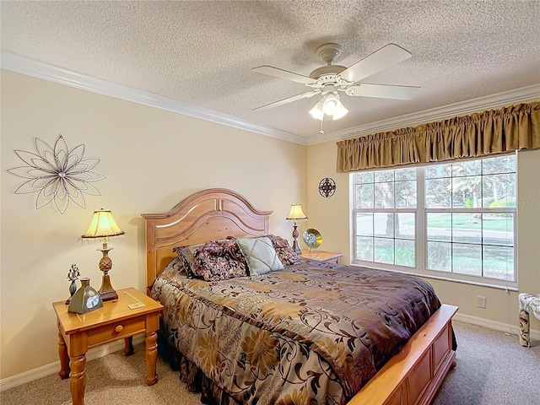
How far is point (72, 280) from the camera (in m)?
2.225
